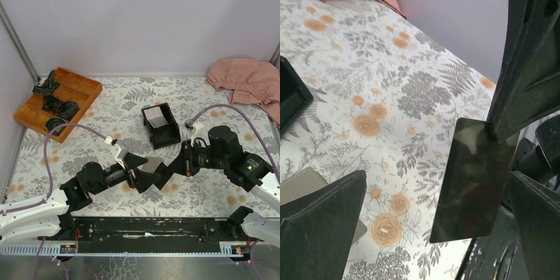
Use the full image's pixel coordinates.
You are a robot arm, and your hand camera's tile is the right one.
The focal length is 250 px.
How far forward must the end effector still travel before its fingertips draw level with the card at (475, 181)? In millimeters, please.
5 mm

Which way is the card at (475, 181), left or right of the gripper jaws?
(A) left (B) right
B

